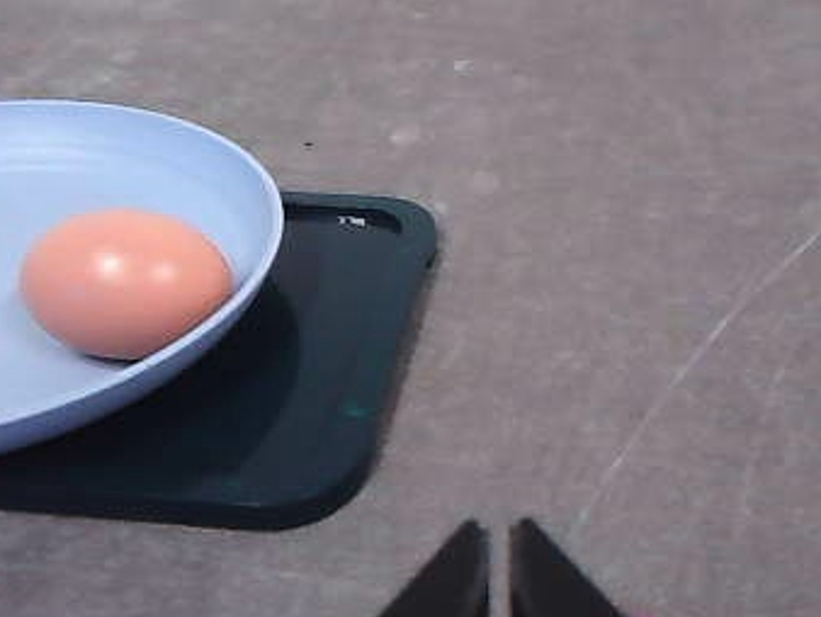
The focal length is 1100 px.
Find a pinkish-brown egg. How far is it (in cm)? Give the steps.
Pixel: (115, 280)
Edges: (47, 328), (195, 230)
Apparent span = sqrt((195 - 47)**2 + (328 - 230)**2) = 178 px
True span ~ 4.9 cm
Depth = focal length * true span / apparent span = 1100 * 4.9 / 178 = 30.3 cm
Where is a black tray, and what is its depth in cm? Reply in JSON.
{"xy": [261, 438], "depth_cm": 30.3}
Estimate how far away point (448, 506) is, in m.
0.29
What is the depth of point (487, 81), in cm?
52.5
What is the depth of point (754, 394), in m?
0.33
